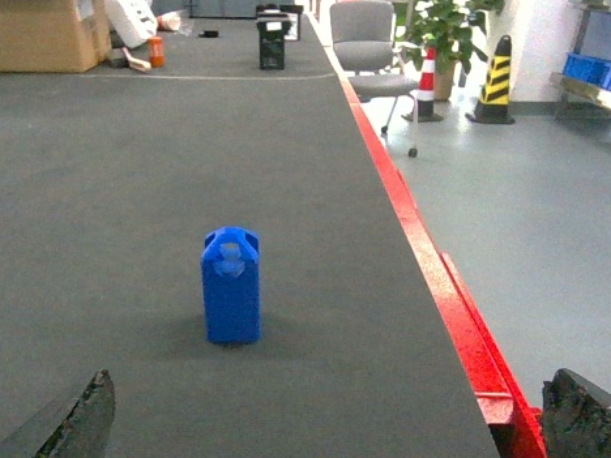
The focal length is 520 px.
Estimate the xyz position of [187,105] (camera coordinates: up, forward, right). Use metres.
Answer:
(0.281, 1.193, -0.268)

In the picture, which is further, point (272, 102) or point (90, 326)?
point (272, 102)

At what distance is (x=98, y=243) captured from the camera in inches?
23.61

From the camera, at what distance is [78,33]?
1.457 meters

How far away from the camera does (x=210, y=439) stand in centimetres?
34.7

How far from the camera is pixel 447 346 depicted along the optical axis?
0.449 meters

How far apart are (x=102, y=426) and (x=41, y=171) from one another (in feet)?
2.695

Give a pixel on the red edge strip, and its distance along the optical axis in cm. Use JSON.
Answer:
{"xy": [436, 282], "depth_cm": 55.1}

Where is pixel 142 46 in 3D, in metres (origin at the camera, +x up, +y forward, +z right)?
(0.676, 1.944, -0.601)

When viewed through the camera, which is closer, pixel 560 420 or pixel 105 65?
pixel 560 420

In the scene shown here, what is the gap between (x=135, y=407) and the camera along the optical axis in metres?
0.367

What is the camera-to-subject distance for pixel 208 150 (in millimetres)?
914

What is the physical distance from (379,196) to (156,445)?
1.644 ft

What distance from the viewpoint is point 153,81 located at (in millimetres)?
1408

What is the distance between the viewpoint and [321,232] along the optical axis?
643 mm

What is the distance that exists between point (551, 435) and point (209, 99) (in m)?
1.222

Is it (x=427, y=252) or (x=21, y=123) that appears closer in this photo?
(x=427, y=252)

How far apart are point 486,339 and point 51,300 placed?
0.407m
